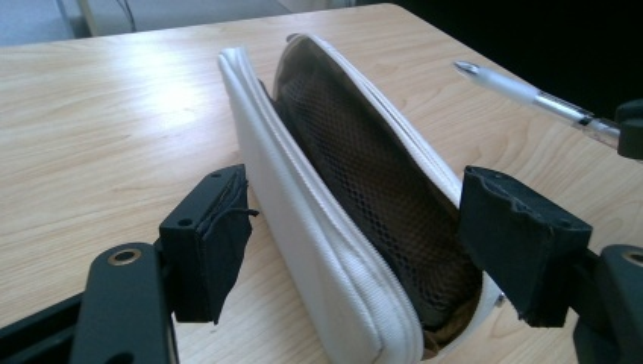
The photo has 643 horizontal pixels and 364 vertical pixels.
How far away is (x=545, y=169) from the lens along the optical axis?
1.126ft

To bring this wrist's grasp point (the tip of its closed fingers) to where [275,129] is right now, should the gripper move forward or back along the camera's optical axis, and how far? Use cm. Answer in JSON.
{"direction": "forward", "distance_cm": 4.1}

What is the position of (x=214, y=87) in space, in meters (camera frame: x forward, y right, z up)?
(0.346, -0.113, 0.100)

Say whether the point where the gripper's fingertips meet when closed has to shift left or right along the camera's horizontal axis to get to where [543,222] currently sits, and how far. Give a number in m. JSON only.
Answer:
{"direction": "right", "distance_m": 0.038}

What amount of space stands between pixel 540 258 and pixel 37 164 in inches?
12.46

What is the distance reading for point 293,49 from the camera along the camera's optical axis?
0.217 metres

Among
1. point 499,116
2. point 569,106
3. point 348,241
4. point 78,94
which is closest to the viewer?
point 348,241

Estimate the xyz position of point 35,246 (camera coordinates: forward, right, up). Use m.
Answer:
(0.204, -0.179, -0.040)

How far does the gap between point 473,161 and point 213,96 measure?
0.273 meters

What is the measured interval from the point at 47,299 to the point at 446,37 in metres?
0.586

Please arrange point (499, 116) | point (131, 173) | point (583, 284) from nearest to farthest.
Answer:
point (583, 284), point (131, 173), point (499, 116)

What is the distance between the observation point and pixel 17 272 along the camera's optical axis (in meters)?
0.193

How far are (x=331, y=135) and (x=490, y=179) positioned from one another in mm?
124

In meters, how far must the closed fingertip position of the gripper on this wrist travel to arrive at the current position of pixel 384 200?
0.076

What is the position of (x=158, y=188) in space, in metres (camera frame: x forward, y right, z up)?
(0.249, -0.124, -0.005)

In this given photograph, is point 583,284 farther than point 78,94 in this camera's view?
No

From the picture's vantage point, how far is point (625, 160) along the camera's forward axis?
1.240ft

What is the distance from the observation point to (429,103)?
39.3 cm

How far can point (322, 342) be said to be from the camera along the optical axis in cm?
19.0

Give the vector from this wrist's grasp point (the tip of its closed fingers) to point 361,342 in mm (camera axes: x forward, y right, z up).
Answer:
(4, 5, -50)

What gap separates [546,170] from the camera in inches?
13.47

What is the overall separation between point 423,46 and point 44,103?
47.2 cm

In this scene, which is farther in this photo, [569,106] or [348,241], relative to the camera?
[569,106]

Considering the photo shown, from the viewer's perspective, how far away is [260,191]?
0.224m

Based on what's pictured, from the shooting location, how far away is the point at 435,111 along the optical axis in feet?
1.258

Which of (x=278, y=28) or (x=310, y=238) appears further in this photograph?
(x=278, y=28)

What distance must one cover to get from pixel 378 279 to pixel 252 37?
15.99 inches
